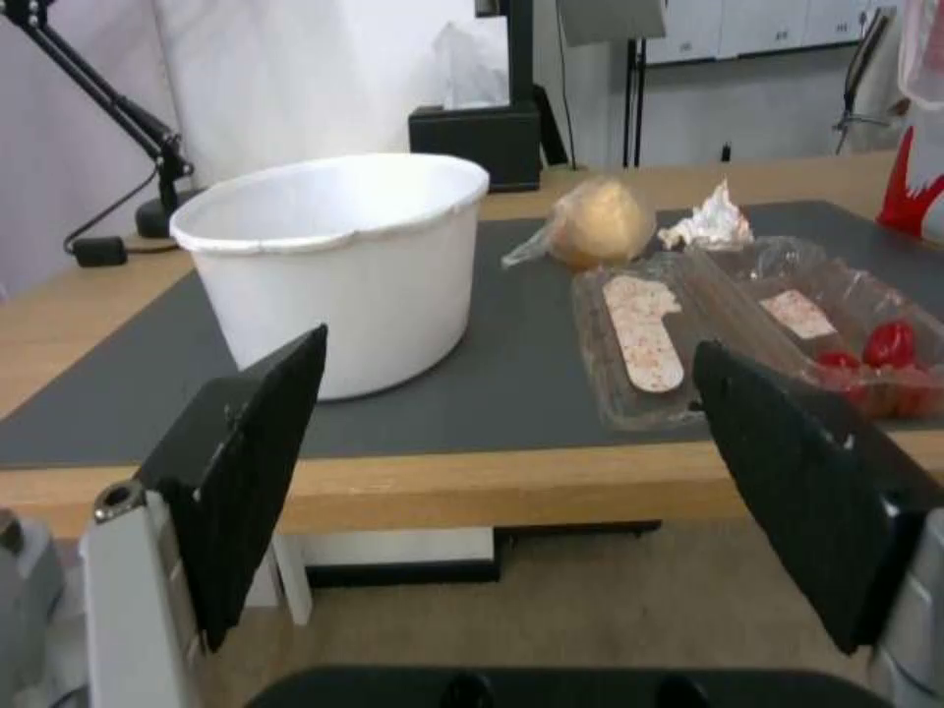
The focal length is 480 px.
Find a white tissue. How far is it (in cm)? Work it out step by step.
Location: (473, 45)
Edges: (439, 65), (507, 60)
Span in pixels = √((507 - 439)² + (65 - 60)²) = 68 px
Physical span ≈ 10.8 cm
Distance = focal length × physical span / span in pixels = 480 × 10.8 / 68 = 76.2 cm
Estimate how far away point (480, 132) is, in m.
0.733
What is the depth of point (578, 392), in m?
0.321
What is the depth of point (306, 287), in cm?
28.1
